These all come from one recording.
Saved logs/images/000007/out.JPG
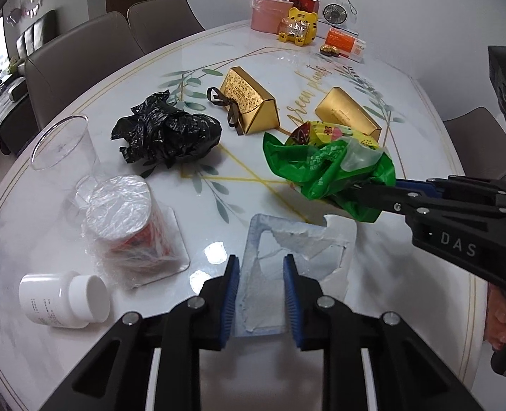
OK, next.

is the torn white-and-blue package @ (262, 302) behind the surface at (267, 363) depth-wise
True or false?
false

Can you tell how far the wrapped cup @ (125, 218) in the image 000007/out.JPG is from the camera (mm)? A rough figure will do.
112 mm

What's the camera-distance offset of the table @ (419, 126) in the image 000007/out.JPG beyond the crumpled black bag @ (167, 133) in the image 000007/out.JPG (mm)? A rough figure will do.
186 mm

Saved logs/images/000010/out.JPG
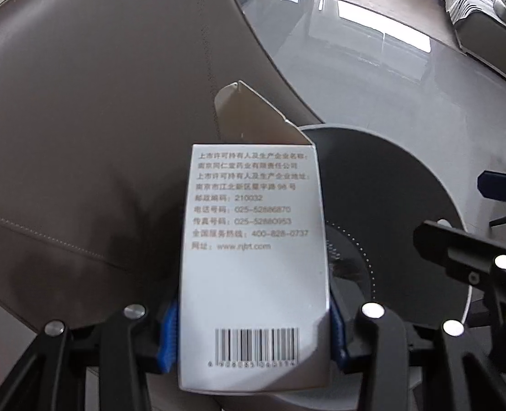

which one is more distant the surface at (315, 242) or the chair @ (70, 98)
the chair @ (70, 98)

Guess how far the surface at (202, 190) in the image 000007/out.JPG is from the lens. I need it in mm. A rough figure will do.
206 mm

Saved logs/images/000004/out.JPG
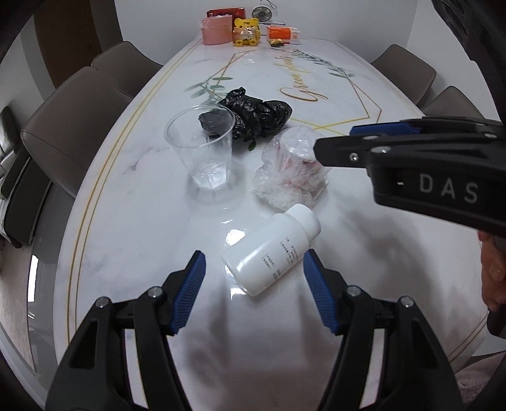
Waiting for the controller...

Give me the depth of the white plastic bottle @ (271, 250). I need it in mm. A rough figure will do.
141 mm

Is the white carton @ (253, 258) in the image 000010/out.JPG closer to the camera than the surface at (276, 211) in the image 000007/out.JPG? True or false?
true

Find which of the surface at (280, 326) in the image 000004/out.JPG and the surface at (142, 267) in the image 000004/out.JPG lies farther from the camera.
the surface at (142, 267) in the image 000004/out.JPG

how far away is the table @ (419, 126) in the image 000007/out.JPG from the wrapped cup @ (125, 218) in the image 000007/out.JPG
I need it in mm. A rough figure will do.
554 mm

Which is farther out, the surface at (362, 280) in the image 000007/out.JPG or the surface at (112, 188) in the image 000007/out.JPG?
the surface at (362, 280) in the image 000007/out.JPG

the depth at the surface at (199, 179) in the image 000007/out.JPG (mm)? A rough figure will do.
212 mm

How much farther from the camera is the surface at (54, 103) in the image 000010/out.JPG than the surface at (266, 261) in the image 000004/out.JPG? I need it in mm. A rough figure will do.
45 mm

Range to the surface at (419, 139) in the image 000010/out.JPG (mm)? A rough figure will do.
1142 mm

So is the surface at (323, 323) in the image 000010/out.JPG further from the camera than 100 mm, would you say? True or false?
false

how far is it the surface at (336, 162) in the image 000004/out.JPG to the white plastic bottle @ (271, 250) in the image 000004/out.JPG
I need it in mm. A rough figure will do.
77 mm

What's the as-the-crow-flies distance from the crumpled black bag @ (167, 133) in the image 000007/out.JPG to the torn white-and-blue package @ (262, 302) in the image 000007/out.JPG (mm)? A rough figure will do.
161 mm

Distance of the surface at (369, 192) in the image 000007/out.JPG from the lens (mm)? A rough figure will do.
143 mm

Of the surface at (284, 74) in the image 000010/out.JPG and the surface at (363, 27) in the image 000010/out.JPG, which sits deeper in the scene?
the surface at (363, 27) in the image 000010/out.JPG

